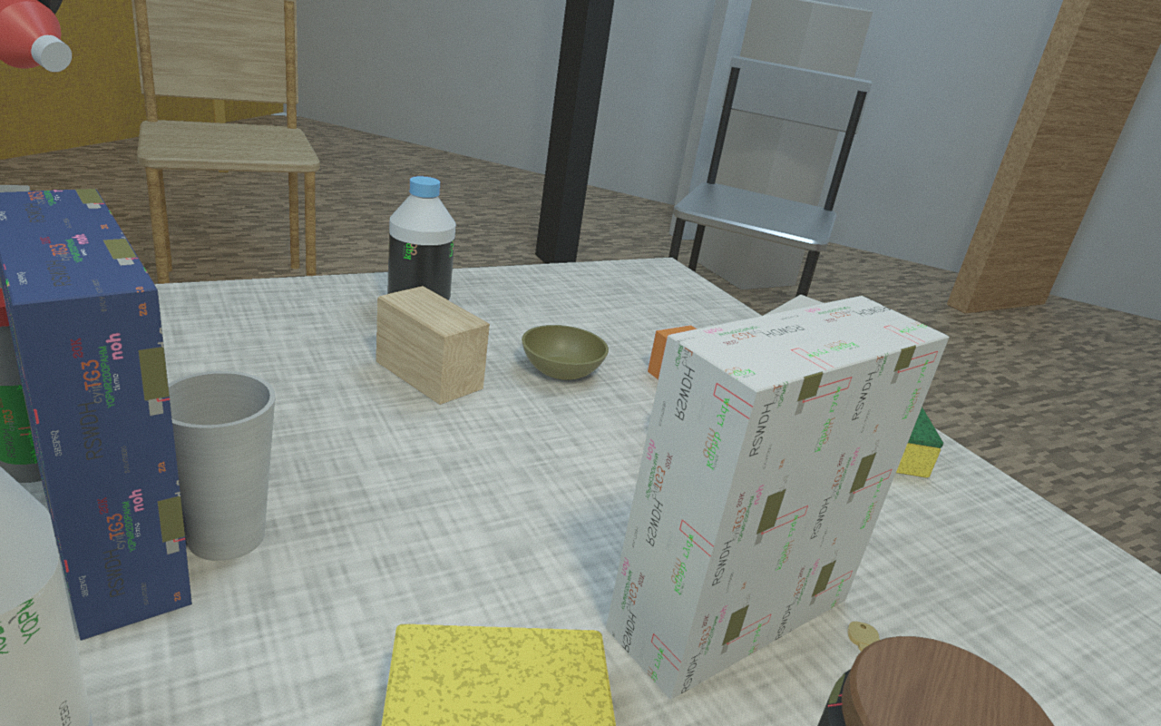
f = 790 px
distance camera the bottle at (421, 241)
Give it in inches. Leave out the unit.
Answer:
31.6
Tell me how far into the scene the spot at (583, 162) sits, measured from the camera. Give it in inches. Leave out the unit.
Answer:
110.4
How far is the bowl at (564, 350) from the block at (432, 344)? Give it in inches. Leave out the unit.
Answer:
6.7
